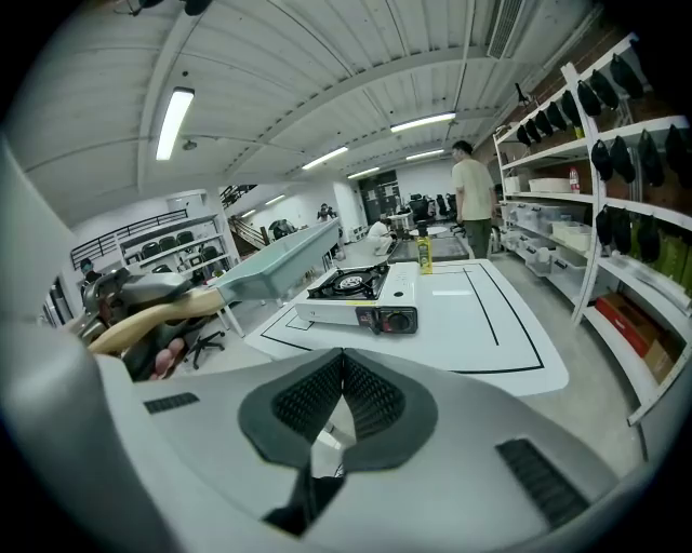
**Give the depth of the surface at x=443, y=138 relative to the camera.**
About 3.56 m

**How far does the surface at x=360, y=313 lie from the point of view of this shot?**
About 0.37 m

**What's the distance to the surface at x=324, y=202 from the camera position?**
About 5.40 m

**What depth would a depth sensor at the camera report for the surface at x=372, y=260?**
About 3.53 m

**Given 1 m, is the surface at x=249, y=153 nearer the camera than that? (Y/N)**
N

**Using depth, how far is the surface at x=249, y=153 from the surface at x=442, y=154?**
About 6.01 m

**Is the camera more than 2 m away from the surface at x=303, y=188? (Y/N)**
Y

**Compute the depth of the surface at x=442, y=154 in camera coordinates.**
About 4.57 m

